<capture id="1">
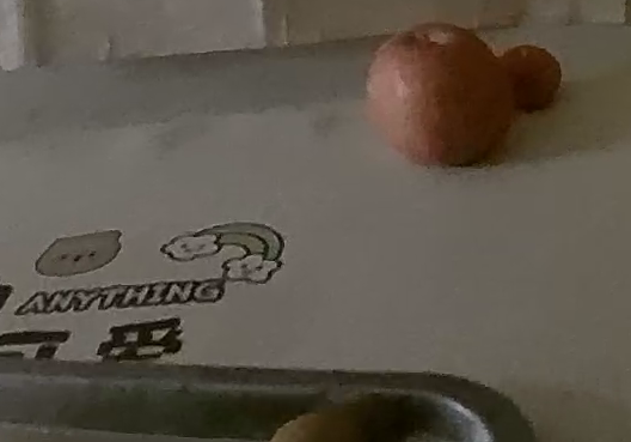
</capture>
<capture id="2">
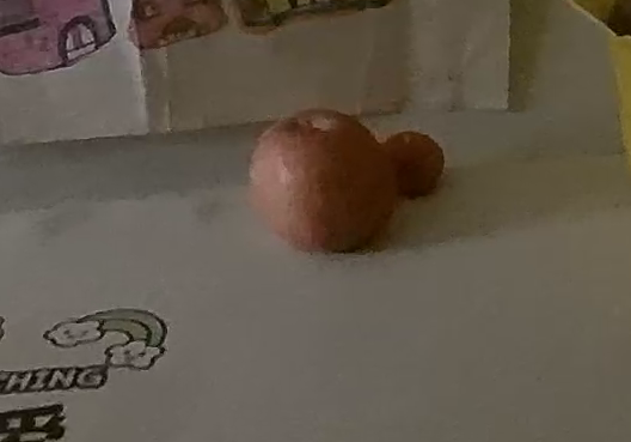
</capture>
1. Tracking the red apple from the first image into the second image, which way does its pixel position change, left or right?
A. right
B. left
B.
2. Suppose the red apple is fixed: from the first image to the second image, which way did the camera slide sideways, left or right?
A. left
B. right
B.
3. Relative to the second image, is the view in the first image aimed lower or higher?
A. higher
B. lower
B.
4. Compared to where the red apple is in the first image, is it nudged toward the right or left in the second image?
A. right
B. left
B.
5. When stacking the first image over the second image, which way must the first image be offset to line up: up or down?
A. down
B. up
A.
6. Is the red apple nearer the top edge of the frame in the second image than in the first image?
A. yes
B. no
B.
